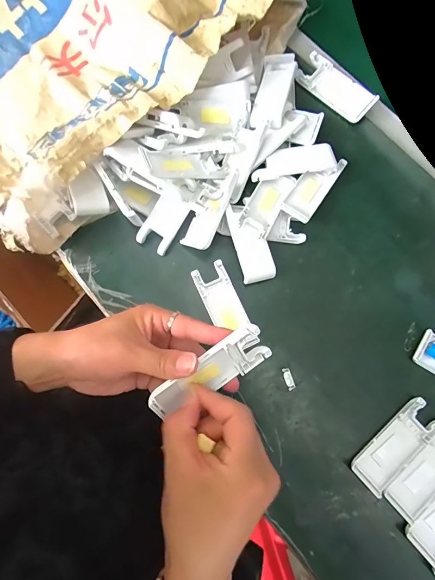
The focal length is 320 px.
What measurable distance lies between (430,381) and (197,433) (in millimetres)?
273

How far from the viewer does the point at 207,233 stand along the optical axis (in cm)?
37.3

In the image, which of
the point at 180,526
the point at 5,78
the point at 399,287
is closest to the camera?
the point at 180,526

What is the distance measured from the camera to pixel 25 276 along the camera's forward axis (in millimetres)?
1056

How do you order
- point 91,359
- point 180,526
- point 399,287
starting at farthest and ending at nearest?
point 399,287, point 91,359, point 180,526

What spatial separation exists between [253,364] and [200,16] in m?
0.409

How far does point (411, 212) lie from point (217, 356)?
306mm

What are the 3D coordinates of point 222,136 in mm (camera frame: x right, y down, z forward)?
(6, -186, 393)

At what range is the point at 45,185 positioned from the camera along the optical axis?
1.091ft

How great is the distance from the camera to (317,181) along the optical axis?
0.396m

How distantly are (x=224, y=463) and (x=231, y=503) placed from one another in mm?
22

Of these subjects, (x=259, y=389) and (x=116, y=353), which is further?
(x=259, y=389)

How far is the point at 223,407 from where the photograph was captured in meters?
0.236

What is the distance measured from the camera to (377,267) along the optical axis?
38.1cm

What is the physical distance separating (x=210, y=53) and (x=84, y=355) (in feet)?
1.110

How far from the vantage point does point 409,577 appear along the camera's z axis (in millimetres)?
320

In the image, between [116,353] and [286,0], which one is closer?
[116,353]

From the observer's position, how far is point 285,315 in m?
0.375

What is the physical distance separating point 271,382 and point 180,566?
0.185 meters

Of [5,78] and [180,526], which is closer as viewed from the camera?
[180,526]

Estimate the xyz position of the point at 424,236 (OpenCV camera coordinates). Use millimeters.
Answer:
(250, -64, 389)

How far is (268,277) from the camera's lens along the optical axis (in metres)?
0.375

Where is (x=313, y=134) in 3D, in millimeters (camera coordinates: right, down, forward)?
(117, -189, 392)
